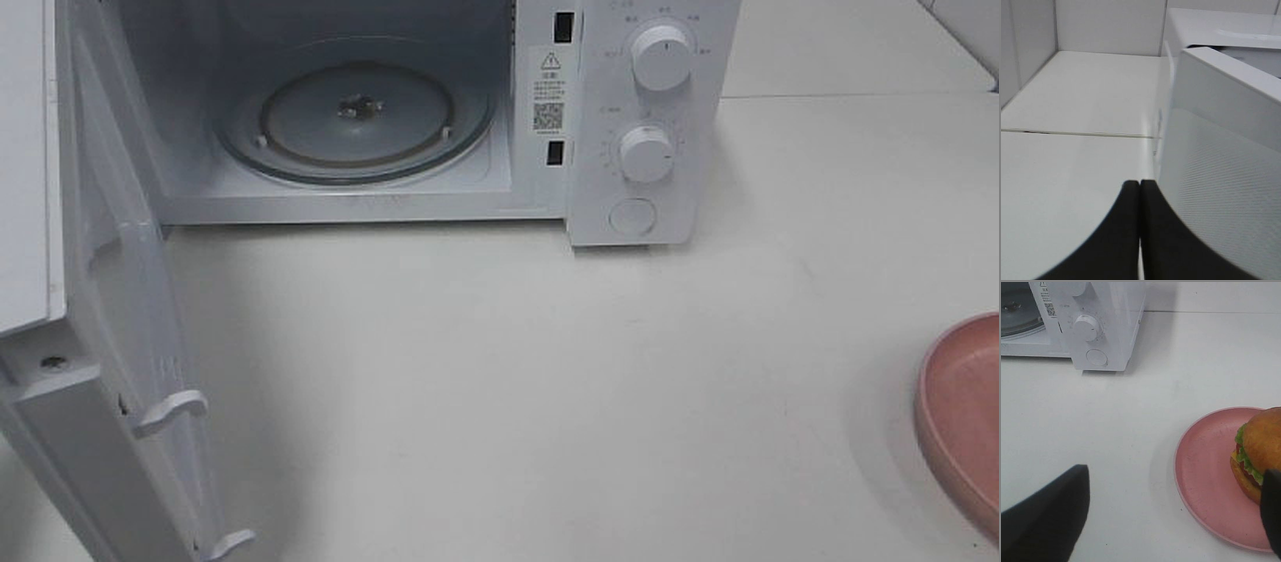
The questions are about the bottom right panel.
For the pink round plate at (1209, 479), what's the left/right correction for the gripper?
3.8 cm right
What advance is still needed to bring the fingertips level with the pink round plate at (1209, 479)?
about 22.1 cm
